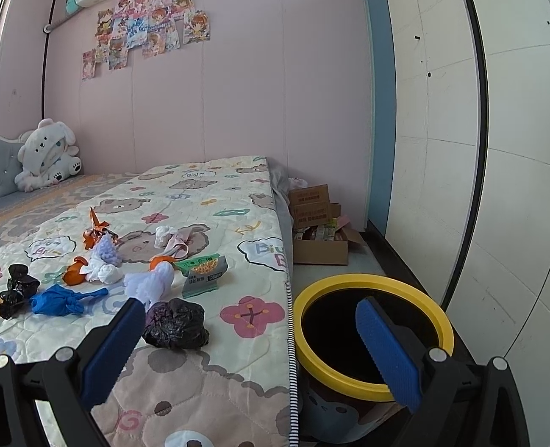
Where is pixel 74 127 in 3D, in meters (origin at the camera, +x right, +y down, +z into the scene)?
(-1.789, -0.888, 1.721)

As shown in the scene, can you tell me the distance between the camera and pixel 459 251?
2.541 ft

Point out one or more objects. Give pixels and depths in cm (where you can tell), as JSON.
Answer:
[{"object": "yellow-rimmed bin", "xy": [334, 338], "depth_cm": 50.4}, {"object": "green snack packet", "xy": [204, 274], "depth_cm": 36.4}, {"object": "white wardrobe", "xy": [504, 161]}, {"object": "dark crumpled bag", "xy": [176, 323], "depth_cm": 24.6}]

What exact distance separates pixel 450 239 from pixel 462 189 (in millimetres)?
201

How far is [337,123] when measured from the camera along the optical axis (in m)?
1.70

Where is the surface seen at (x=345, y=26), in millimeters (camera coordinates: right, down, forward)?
(541, -1405, 1431)

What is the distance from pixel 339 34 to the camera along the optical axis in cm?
145.7

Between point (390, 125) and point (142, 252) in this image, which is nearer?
point (142, 252)

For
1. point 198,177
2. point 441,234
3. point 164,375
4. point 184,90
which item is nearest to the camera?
point 164,375

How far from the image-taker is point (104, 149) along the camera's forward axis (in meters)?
1.80

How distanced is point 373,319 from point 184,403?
202 mm

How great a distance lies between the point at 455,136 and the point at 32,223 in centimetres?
172.0

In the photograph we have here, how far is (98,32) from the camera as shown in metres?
1.40

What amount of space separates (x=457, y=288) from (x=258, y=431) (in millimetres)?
902

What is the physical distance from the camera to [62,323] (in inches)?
9.84

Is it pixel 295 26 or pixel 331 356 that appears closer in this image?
pixel 331 356

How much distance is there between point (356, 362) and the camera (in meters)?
0.50

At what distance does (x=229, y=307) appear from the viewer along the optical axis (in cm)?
35.1
